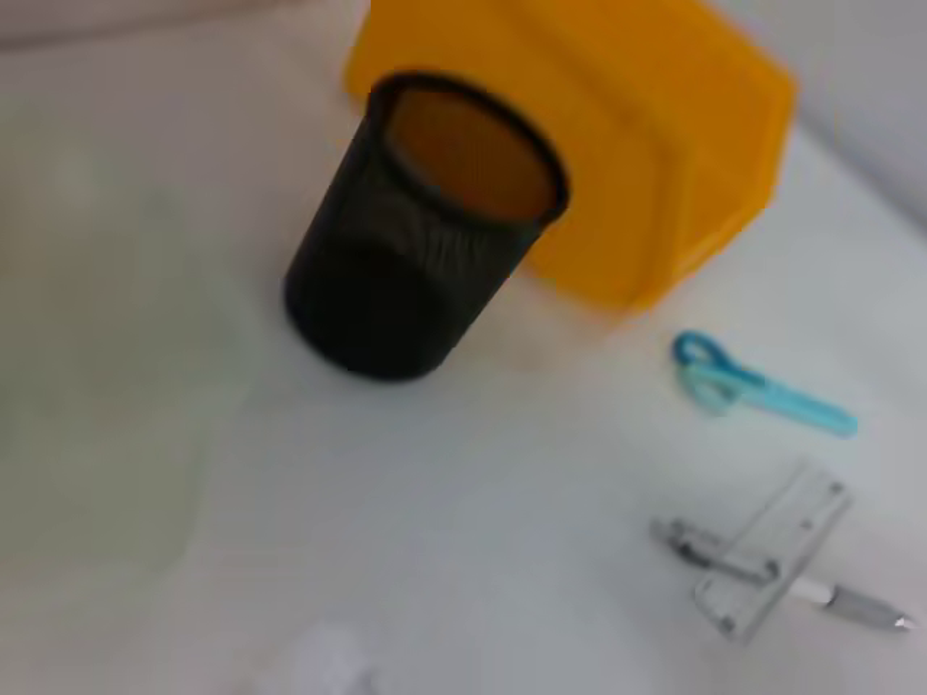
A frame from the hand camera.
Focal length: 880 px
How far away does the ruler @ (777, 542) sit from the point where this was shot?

41.4 centimetres.

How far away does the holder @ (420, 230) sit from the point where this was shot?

31.4 centimetres.

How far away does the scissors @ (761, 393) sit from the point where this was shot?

47.7 centimetres.

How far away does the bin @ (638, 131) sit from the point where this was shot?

38.4 centimetres.

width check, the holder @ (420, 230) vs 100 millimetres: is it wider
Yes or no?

No.

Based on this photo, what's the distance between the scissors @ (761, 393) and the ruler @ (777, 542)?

9.3 centimetres.

